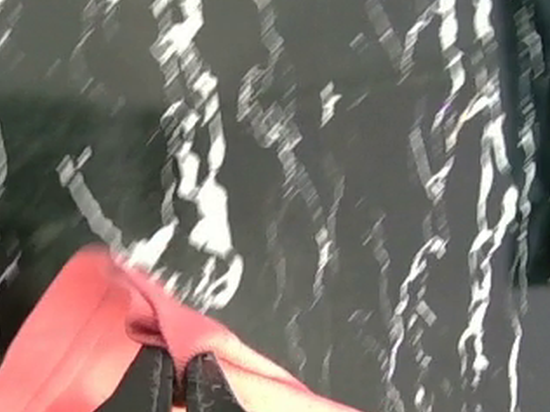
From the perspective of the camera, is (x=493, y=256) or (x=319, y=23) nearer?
(x=319, y=23)

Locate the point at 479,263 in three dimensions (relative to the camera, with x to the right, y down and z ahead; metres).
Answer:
(0.115, 0.033, 0.401)

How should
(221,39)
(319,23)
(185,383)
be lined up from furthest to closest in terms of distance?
(319,23) → (221,39) → (185,383)

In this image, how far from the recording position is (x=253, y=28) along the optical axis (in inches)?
11.41

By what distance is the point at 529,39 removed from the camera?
43.5 cm

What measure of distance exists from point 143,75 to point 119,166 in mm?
35

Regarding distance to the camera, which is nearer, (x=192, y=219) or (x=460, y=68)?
(x=192, y=219)

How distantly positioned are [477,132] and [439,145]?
0.036 metres

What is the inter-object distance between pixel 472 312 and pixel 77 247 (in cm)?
24.8

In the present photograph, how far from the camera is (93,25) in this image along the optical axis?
240mm

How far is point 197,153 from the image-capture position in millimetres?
270

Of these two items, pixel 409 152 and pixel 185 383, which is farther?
pixel 409 152

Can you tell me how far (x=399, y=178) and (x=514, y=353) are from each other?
15.4cm

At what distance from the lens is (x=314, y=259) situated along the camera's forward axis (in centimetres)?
31.3

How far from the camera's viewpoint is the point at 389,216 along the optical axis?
1.141 ft

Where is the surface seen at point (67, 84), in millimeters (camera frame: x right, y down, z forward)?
(-72, -42, 233)

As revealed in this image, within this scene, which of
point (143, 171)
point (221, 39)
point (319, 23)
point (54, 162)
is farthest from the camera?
point (319, 23)

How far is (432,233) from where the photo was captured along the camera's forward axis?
14.64 inches

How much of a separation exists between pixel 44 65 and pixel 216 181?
0.082 m

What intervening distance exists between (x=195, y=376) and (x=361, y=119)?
23.5 cm

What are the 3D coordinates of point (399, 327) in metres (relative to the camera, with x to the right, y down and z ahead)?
(0.063, 0.063, 0.353)

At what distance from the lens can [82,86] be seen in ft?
0.777

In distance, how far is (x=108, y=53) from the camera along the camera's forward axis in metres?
0.244
